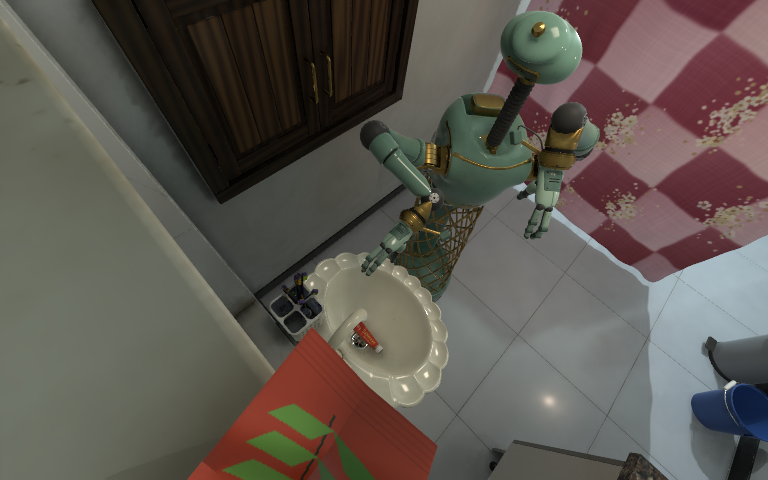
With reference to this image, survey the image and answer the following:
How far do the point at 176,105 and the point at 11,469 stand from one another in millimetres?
876

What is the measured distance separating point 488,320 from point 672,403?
43.94 inches

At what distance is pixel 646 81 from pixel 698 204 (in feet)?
2.35

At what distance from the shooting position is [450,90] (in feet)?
5.82

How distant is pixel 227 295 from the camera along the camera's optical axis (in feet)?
2.64

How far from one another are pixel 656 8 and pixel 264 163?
178.8 centimetres

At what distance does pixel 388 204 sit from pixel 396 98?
0.95 metres

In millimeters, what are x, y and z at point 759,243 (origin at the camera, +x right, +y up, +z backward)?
(2941, -27, -2417)

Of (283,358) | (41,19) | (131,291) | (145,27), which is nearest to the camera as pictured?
(131,291)

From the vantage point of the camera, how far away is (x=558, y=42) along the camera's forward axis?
0.57 meters

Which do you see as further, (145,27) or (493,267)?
(493,267)

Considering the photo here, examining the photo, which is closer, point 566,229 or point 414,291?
point 414,291

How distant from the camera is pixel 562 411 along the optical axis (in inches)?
66.71

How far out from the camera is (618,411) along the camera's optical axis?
5.656ft

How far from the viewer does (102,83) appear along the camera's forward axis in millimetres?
635

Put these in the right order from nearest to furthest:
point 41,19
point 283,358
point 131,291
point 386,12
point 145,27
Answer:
1. point 131,291
2. point 41,19
3. point 145,27
4. point 283,358
5. point 386,12

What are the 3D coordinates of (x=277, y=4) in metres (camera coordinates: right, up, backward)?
(-0.261, 0.576, -0.755)

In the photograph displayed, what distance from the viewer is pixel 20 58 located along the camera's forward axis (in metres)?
0.10

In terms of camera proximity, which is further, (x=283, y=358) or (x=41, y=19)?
(x=283, y=358)

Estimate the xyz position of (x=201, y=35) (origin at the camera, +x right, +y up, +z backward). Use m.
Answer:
(-0.405, 0.453, -0.684)

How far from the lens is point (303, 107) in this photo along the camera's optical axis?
1.04m

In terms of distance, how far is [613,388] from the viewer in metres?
1.78

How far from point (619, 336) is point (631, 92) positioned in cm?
142.1
